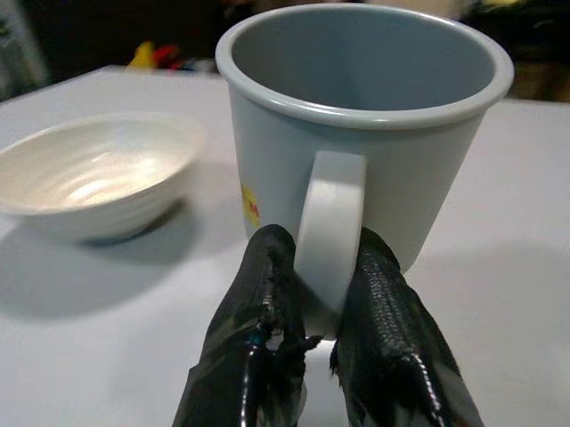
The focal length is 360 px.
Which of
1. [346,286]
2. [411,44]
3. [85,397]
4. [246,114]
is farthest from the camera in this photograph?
[85,397]

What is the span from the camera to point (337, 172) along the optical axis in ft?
0.26

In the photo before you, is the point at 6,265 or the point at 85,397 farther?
the point at 6,265

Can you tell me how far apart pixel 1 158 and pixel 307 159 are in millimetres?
297

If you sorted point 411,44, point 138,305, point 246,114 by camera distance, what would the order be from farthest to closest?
point 138,305 > point 411,44 > point 246,114

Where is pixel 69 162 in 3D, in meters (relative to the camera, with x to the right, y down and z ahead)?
(-0.189, -0.041, 0.313)

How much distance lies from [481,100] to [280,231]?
5.8 centimetres

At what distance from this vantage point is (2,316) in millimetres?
232

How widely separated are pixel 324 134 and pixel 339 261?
1.20 inches

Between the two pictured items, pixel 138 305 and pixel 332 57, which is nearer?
pixel 332 57

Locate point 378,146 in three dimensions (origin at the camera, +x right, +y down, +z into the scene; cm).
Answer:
(2.2, -1.5, 8.3)

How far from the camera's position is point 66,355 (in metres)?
0.21

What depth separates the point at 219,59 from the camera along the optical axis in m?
0.10

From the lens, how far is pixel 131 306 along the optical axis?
9.23 inches

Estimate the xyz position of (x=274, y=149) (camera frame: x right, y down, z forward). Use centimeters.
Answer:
(-0.3, -1.6, 9.6)

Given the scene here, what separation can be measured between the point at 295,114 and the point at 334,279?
0.04 m

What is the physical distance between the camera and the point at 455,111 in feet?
0.27

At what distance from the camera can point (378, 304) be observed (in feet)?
0.20

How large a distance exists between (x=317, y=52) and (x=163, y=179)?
14.1cm

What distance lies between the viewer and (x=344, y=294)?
7.1cm

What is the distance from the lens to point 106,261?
0.879ft

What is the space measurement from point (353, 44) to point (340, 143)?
0.08 m

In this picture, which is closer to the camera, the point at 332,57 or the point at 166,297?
the point at 332,57
